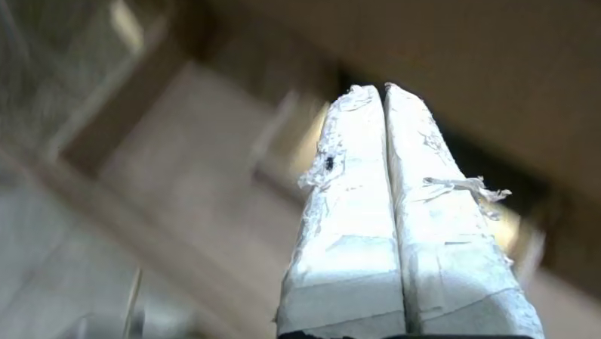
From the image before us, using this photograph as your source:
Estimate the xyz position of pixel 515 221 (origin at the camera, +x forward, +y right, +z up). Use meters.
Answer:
(0.771, 0.345, -0.083)

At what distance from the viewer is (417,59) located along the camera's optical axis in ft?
1.824

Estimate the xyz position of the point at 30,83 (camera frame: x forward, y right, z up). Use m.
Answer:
(1.189, -0.628, 0.203)

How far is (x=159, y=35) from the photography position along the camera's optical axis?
2.645 ft

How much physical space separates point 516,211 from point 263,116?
44.5 centimetres

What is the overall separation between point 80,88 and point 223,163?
0.542 meters

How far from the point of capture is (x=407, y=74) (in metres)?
0.600

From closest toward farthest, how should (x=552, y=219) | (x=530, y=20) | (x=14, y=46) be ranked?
(x=530, y=20) → (x=552, y=219) → (x=14, y=46)

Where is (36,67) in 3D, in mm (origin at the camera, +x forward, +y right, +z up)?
(1203, -623, 243)

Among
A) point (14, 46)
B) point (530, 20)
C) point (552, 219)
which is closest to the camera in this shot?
point (530, 20)

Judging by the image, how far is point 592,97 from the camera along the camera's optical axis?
428mm

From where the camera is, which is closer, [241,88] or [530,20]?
[530,20]

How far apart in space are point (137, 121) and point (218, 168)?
0.171 metres

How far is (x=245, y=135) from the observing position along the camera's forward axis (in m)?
0.837

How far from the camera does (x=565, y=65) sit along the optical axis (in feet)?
1.347

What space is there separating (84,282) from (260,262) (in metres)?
0.470

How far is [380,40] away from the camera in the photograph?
1.882 ft

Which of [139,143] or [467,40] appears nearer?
[467,40]

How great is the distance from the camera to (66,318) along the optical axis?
3.365 feet

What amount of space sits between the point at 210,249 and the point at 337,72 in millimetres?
342

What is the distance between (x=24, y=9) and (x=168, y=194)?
0.792 m

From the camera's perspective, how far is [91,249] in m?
1.064
